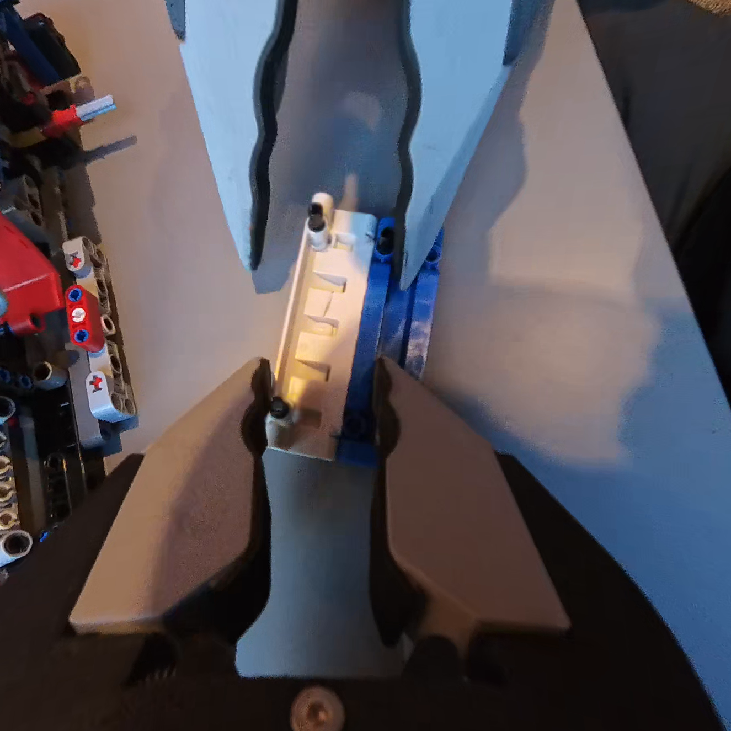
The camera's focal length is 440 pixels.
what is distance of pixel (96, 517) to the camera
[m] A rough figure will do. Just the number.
0.07
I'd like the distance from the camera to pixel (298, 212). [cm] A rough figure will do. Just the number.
18
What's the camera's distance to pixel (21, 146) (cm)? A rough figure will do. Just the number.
18
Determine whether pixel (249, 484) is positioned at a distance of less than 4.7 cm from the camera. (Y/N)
N
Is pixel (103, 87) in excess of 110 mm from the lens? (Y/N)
Y
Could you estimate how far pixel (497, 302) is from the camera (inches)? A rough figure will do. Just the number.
6
